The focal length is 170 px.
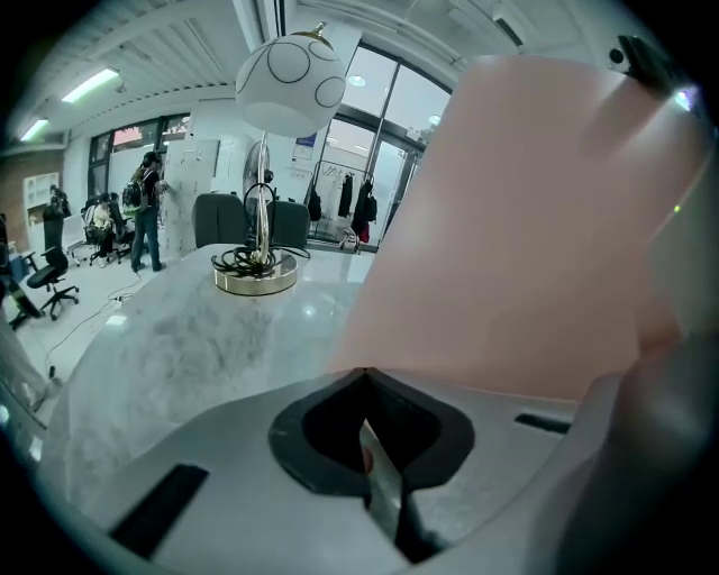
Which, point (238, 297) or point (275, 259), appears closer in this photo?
point (238, 297)

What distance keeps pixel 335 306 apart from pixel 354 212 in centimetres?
282.8

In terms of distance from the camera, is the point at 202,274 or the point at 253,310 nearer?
the point at 253,310

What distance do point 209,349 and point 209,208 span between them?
1248mm

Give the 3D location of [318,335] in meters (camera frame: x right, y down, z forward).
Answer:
(-0.050, 0.060, 0.193)

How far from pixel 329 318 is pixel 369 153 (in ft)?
11.989

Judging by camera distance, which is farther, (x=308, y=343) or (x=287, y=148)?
(x=287, y=148)

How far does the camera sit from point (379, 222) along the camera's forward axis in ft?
11.668

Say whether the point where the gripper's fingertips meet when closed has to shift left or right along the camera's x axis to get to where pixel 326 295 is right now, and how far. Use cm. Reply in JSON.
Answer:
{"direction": "left", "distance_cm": 6.5}

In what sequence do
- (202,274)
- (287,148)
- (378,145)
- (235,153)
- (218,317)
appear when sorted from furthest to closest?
(378,145) → (287,148) → (235,153) → (202,274) → (218,317)

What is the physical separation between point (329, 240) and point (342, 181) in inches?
48.90

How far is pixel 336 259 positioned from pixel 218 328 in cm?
33.3

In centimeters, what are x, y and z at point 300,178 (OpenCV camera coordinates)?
(-100.1, -178.5, 246.8)

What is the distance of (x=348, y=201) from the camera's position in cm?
262.7

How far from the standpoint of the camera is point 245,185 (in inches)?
76.57

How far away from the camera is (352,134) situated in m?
2.542

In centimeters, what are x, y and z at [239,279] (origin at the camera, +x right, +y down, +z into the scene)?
(-17.4, -0.9, 21.4)

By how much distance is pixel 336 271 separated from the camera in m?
0.383

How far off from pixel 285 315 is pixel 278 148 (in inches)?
124.69

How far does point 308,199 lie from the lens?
2.617 m

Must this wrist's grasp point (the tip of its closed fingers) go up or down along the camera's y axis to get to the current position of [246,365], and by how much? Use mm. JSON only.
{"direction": "down", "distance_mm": 21}

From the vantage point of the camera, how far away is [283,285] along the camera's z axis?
0.843 ft

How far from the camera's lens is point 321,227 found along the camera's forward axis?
3.295m

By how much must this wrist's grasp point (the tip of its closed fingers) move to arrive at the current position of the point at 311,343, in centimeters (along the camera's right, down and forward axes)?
(-6.3, 1.2, 7.0)

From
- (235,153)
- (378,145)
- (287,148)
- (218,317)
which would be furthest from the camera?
(378,145)

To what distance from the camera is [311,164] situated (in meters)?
2.418

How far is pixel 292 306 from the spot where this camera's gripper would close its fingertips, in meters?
0.162
